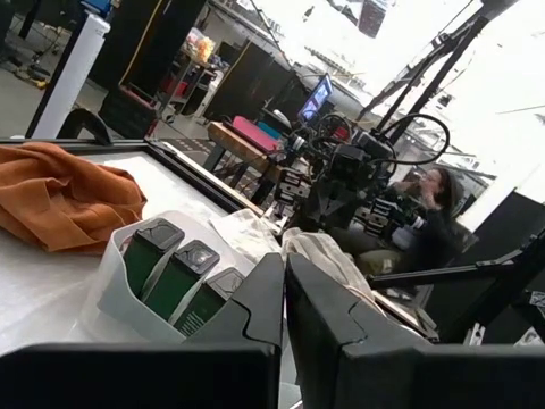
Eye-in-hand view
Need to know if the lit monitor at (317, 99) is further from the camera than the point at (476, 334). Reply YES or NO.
YES.
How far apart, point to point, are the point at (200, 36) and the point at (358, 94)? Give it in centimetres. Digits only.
206.4
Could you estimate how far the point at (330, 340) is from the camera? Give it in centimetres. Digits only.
6.4
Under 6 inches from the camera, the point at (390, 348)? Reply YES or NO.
YES.
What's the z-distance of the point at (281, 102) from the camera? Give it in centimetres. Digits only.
367.0
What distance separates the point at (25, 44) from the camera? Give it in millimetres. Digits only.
3950
